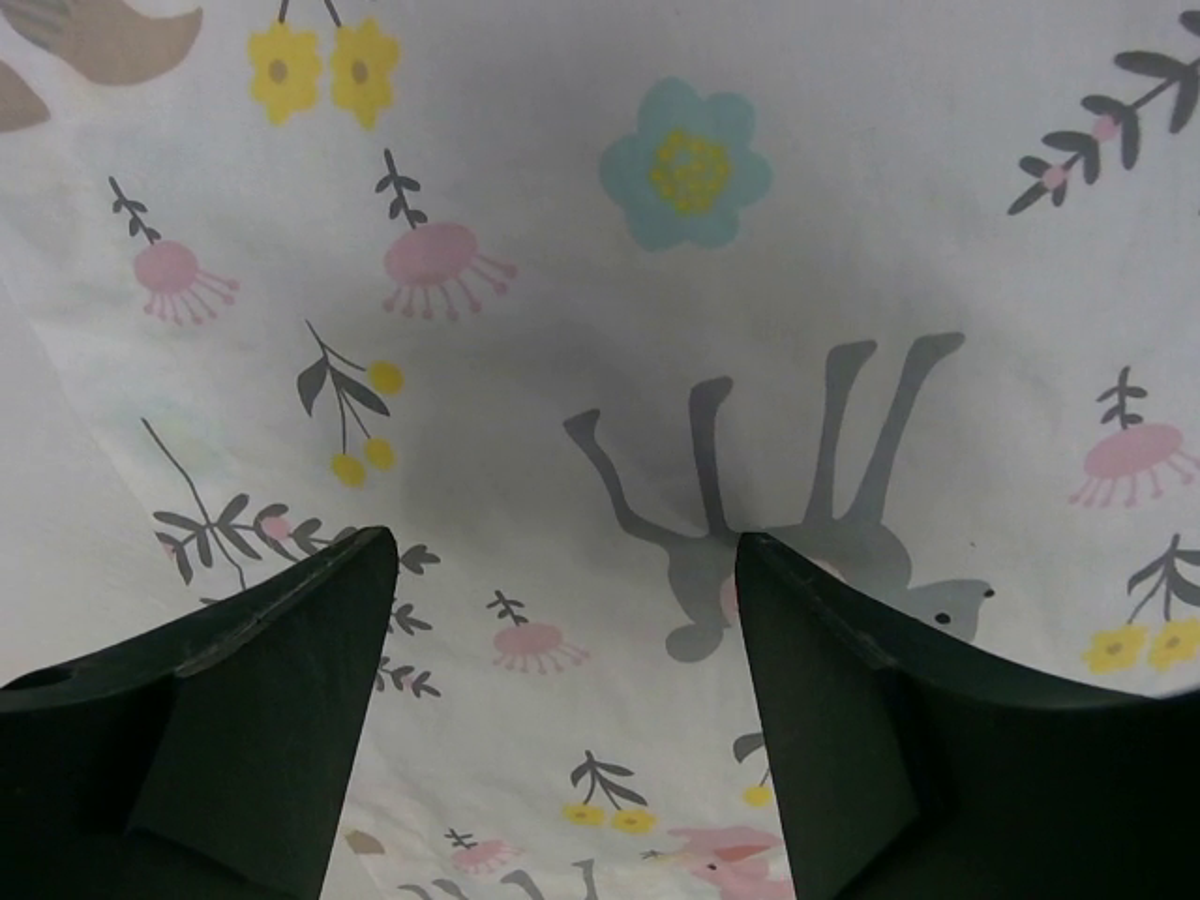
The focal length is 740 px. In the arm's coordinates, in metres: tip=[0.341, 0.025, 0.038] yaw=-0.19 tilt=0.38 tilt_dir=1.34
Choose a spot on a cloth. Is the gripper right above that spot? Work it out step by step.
Cloth: pixel (572, 291)
Spot straight below the gripper: (567, 489)
Offset right in the picture: about 0.001 m
Offset up in the picture: about 0.047 m
Picture right, in the arm's axes = (cos(yaw), sin(yaw)) = (cos(-0.19), sin(-0.19)) = (0.982, -0.189)
Picture up, in the arm's axes = (-sin(yaw), cos(yaw)) = (0.189, 0.982)
Move = offset right * picture right + offset up * picture up = 0.001 * (0.982, -0.189) + 0.047 * (0.189, 0.982) = (0.010, 0.046) m
New position = tip + move = (0.341, 0.025) + (0.010, 0.046) = (0.351, 0.071) m
Length of the move = sqrt(0.010^2 + 0.046^2) = 0.047 m
Lined up (within 0.02 m)? 0.047 >= 0.02, so no
